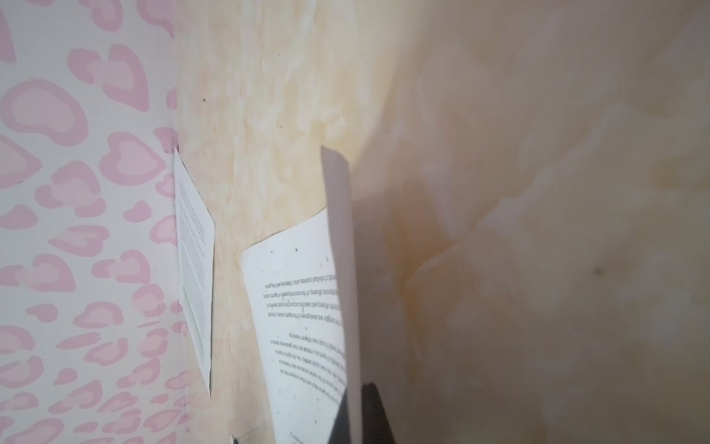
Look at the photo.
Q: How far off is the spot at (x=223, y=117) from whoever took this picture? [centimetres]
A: Its depth is about 24.8 cm.
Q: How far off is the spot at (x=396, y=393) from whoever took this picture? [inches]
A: The camera is 4.4 in from the spot at (x=396, y=393).
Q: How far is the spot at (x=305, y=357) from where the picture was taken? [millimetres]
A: The depth is 170 mm.
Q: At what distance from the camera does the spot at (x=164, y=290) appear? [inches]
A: Somewhere near 21.2 in.
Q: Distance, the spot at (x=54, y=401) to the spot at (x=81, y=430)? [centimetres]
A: roughly 10.9 cm
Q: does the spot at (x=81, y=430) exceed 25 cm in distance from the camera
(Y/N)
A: Y
